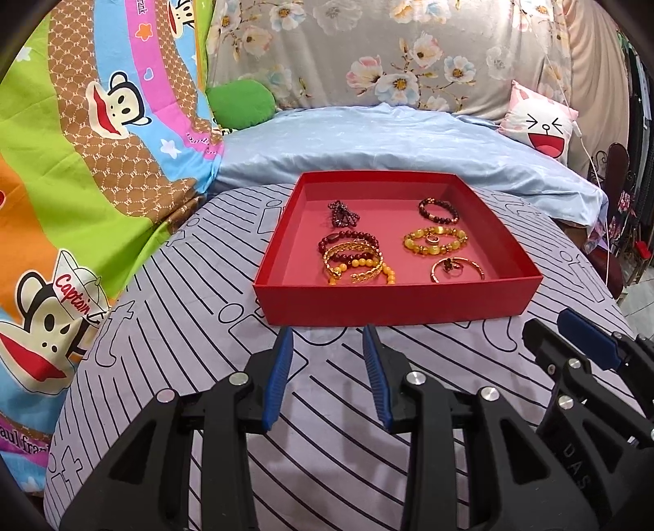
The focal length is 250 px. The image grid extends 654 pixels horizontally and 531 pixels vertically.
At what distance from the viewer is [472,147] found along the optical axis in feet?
1.85

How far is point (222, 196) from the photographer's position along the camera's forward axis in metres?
0.45

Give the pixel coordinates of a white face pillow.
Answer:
(540, 123)

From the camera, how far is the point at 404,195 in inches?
14.36

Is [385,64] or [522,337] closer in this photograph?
[522,337]

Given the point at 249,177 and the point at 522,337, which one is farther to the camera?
the point at 249,177

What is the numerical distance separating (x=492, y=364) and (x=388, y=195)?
0.28 m

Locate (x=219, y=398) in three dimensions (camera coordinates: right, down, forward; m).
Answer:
(-0.033, 0.041, 0.065)

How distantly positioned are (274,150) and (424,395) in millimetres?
583

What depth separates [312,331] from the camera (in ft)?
0.67

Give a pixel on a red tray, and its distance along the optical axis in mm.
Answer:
(393, 304), 180 mm

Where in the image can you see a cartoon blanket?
(74, 163)

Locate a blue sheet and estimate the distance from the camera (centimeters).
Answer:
[388,139], 57.7 centimeters

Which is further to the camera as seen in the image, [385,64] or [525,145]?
[385,64]

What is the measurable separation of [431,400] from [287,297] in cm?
13.4

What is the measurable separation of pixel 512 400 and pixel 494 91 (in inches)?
54.59

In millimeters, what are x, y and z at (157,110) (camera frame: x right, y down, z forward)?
(-436, -400, 442)

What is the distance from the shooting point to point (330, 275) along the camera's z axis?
9.50 inches

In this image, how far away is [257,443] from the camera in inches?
5.24

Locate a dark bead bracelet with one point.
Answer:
[438,210]

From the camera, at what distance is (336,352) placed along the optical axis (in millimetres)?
187

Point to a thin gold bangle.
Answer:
(467, 259)

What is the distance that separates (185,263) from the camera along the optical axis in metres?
0.29
